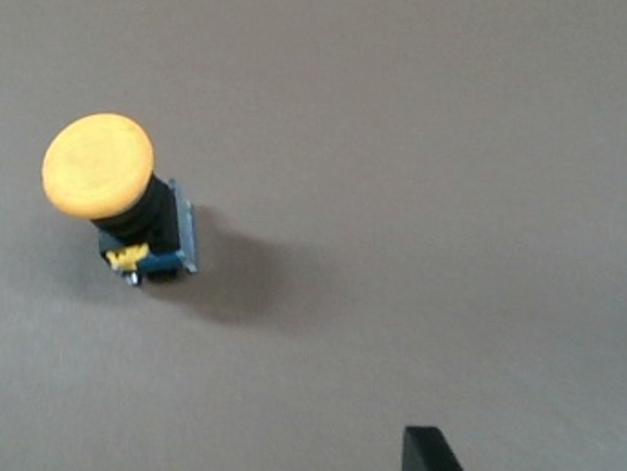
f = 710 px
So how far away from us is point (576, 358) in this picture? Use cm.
It's roughly 25.7 cm from the lens.
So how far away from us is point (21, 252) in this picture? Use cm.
It's roughly 30.0 cm from the lens.
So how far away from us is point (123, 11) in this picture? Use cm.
It's roughly 34.4 cm from the lens.
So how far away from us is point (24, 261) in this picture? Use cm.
It's roughly 29.8 cm from the lens.
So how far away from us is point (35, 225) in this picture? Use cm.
It's roughly 30.4 cm from the lens.
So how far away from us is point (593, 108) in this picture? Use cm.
It's roughly 29.2 cm from the lens.
